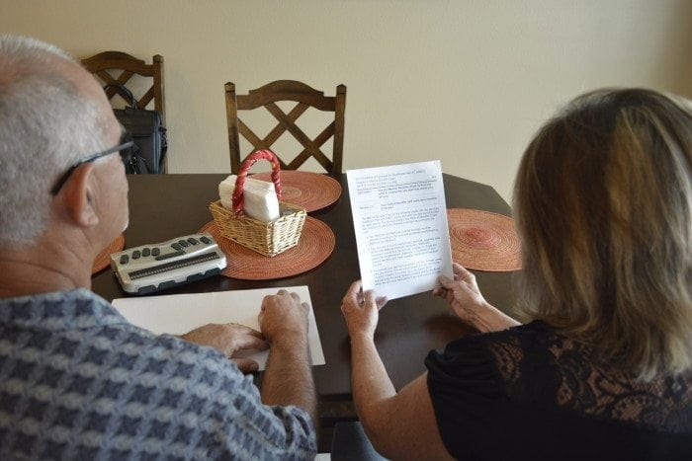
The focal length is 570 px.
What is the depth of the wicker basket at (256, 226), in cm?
137.9
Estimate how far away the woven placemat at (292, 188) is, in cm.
180.2
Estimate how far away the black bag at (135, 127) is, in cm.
239.6
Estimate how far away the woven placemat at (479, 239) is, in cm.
150.4
